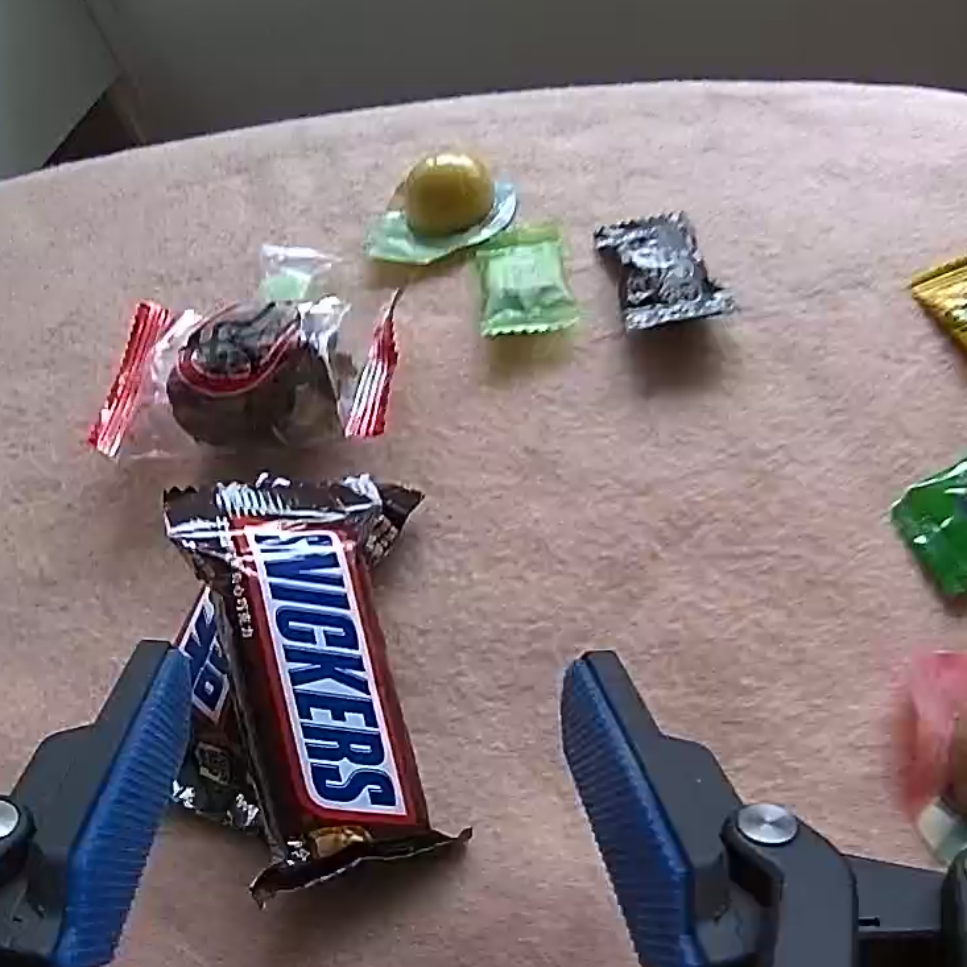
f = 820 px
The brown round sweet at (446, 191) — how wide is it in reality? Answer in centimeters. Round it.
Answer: 3 centimeters wide.
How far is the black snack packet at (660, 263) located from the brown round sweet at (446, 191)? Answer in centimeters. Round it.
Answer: Approximately 7 centimeters.
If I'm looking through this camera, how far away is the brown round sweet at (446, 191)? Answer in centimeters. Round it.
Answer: The brown round sweet at (446, 191) sits about 23 centimeters away.
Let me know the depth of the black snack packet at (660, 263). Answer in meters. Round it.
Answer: 0.19 meters from the camera.
